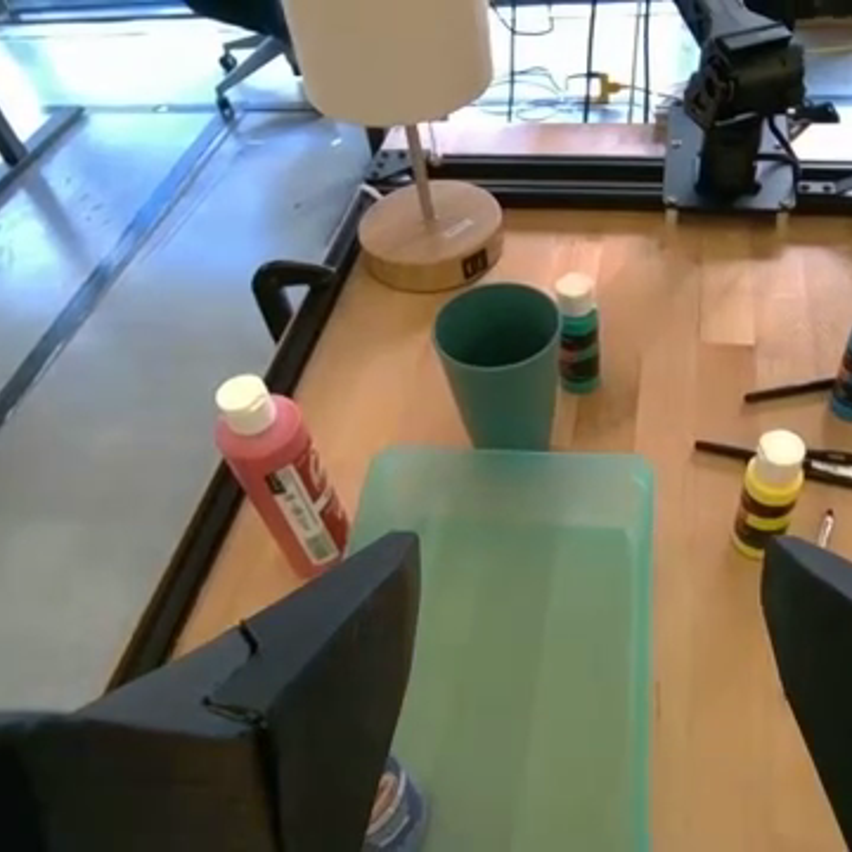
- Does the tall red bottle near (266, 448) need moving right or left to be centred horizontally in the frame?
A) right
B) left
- A) right
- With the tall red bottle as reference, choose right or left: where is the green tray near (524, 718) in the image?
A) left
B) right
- B) right
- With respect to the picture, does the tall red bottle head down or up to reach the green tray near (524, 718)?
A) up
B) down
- B) down
